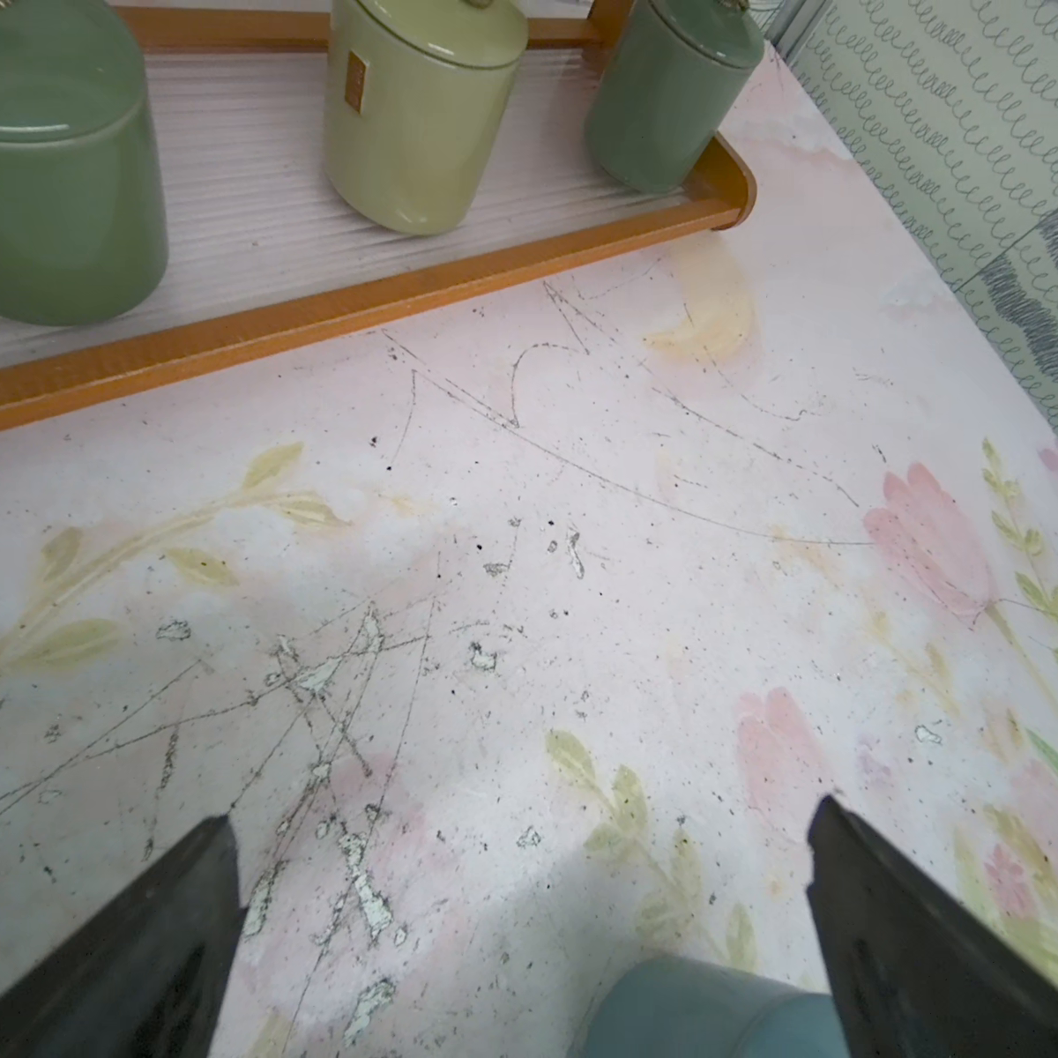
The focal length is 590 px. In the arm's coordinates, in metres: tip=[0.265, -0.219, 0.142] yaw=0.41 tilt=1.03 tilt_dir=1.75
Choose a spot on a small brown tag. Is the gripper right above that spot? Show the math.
Small brown tag: pixel (355, 63)
Going straight down, the gripper lands at: (389, 865)
Gap right in the image ≈ -0.058 m
Gap up in the image ≈ 0.262 m
Image right, in the arm's axes = (cos(yaw), sin(yaw)) = (cos(0.41), sin(0.41)) = (0.917, 0.399)
Image up, in the arm's axes = (-sin(yaw), cos(yaw)) = (-0.399, 0.917)
Move = gap right × image right + gap up × image up = -0.058 × (0.917, 0.399) + 0.262 × (-0.399, 0.917) = (-0.158, 0.217) m
Goal = tip + move = (0.265, -0.219) + (-0.158, 0.217) = (0.107, -0.002) m
Distance to move = √((-0.158)² + 0.217²) = 0.268 m
Lined up (within 0.02 m)? 0.268 ≥ 0.02, so no
